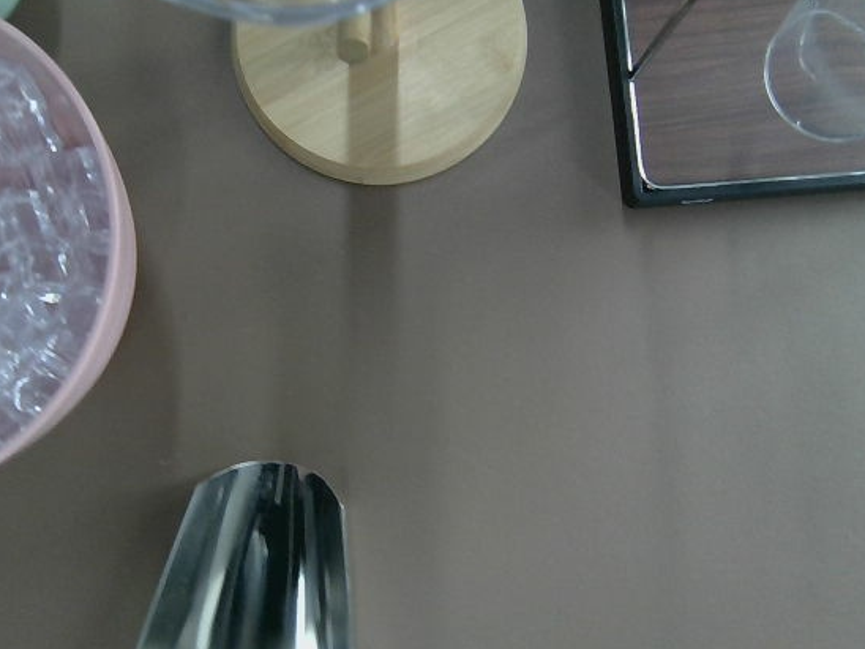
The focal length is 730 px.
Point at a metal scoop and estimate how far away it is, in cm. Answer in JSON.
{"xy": [247, 629], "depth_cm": 32.9}
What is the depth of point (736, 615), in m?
0.35
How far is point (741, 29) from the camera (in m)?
0.37
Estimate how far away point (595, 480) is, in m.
0.36
